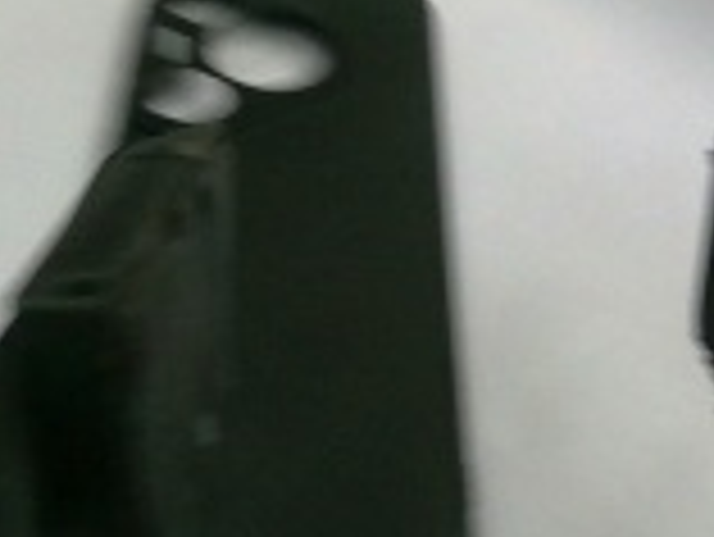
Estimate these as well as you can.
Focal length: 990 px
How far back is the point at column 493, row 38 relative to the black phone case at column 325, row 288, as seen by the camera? About 6.2 centimeters further away.
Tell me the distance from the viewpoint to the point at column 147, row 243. It's about 8.1 centimeters away.
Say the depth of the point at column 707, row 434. 19.8 centimeters from the camera.
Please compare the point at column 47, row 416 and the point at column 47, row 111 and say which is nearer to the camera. It's the point at column 47, row 416.
